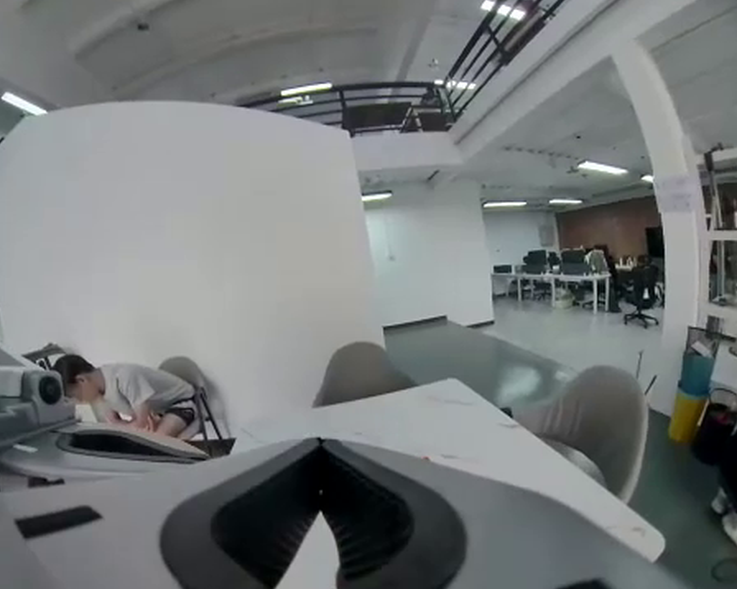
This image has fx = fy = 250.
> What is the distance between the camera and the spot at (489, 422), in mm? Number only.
537
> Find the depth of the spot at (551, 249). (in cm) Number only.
528.5
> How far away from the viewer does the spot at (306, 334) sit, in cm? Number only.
148.9
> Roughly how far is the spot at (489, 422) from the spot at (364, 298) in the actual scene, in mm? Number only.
1097
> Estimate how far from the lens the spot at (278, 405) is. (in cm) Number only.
147.8
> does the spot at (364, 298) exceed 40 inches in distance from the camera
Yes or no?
yes
